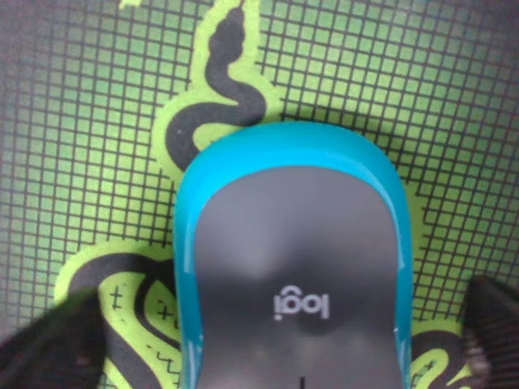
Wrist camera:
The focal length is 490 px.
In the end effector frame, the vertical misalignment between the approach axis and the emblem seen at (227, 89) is 53 mm up.
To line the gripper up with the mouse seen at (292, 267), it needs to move 2 mm to the right.
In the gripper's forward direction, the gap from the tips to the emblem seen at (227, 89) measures 21 mm.
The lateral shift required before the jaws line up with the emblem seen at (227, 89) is 12 mm to the left.
